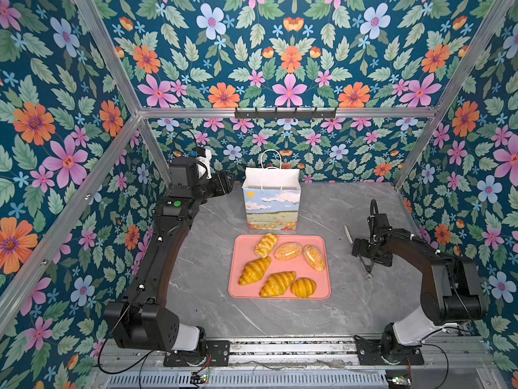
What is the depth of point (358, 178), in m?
1.253
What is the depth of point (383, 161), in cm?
116.2
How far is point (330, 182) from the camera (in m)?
1.264
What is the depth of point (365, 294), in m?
0.880
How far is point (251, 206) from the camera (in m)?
0.925
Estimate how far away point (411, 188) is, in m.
1.170
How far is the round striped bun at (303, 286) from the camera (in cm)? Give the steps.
Edges: (292, 281), (314, 292)
Actual span ≈ 8.9 cm
Apparent span = √((314 - 292)² + (292 - 281)²) = 25 px
Focal length ≈ 240 px
Distance from the camera = focal length · actual span / apparent span = 240 · 8.9 / 25 = 85.4 cm
